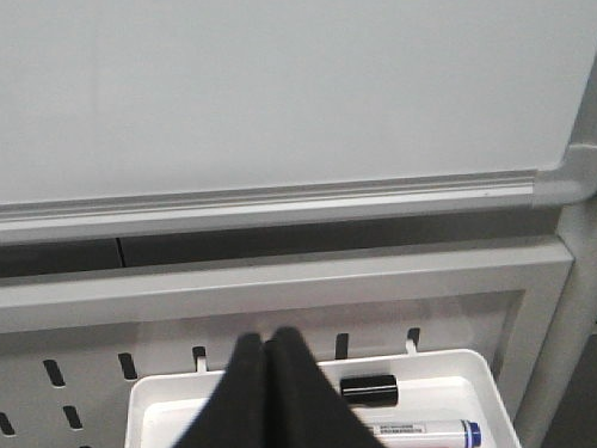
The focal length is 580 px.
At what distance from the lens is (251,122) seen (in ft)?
0.769

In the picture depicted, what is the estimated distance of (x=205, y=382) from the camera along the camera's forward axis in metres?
0.329

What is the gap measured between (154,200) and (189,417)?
0.441 ft

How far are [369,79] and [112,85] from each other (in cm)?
9.9

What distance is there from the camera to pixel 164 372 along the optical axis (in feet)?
1.088

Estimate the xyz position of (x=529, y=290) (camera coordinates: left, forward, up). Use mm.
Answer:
(-120, 312, -35)

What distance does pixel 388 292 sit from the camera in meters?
0.296

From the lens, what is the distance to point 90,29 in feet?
0.672

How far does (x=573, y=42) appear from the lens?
0.232 meters

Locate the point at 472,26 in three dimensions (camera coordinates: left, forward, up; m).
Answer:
(-0.065, 0.222, 0.074)

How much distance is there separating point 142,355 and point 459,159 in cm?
19.7

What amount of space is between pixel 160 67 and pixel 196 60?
0.045 ft

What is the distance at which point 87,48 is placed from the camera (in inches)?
8.22

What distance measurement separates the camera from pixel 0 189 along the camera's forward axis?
237 millimetres

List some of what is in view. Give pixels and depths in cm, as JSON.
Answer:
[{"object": "white plastic tray", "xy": [173, 400], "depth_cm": 32.3}, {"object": "blue-capped marker", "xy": [418, 429], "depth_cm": 31.4}, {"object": "black cap", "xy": [369, 391], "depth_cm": 33.5}]

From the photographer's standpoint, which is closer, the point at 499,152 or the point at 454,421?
the point at 499,152

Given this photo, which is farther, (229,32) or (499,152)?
(499,152)
